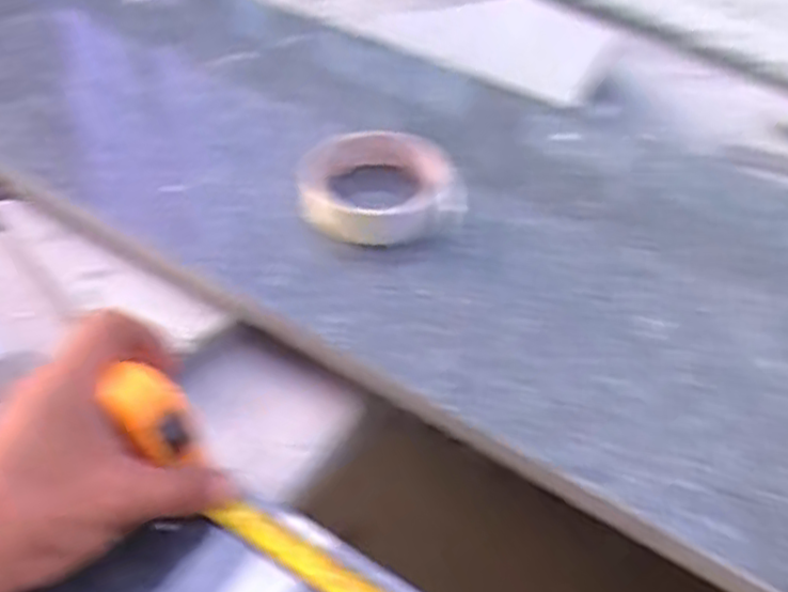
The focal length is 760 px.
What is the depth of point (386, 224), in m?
0.45
